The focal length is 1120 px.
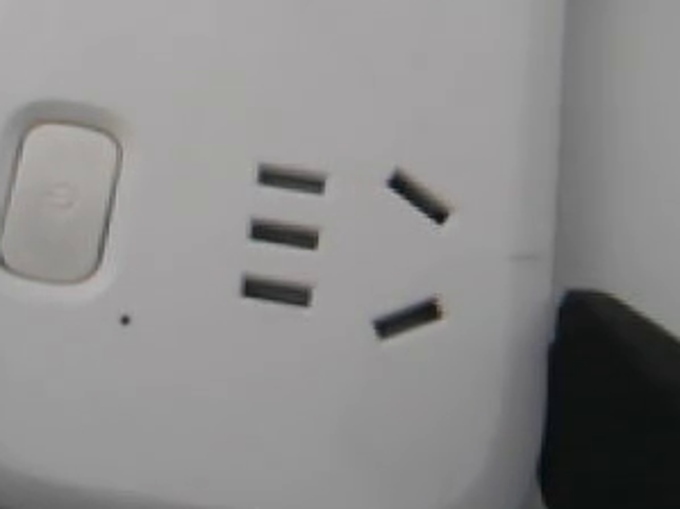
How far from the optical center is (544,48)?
132 mm

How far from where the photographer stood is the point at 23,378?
11.0 centimetres

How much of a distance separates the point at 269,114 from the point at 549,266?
35 mm

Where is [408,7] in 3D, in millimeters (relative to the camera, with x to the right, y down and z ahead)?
(8, -28, 128)

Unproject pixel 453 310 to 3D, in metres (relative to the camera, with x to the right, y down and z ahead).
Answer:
(0.012, 0.006, 0.120)

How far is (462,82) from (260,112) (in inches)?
0.93

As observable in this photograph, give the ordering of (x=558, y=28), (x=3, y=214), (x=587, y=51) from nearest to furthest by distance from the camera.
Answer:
(x=3, y=214) → (x=558, y=28) → (x=587, y=51)

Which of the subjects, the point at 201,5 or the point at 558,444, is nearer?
the point at 558,444

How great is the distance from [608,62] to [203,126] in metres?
0.077

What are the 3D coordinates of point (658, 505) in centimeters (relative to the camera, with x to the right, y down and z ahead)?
(2.1, 1.7, 8.2)

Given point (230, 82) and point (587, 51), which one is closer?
point (230, 82)

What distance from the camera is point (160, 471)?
0.111 metres

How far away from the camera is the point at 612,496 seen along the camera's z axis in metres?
0.084

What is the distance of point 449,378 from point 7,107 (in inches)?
2.13

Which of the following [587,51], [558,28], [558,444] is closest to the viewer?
[558,444]

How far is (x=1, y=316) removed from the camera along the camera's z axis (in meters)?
0.111

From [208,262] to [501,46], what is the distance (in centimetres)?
4.3

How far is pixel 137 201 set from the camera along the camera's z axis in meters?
0.116

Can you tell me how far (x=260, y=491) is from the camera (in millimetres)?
113

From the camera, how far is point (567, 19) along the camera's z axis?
0.173m

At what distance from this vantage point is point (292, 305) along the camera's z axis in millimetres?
117

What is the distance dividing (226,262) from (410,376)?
22 mm

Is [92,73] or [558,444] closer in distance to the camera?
[558,444]
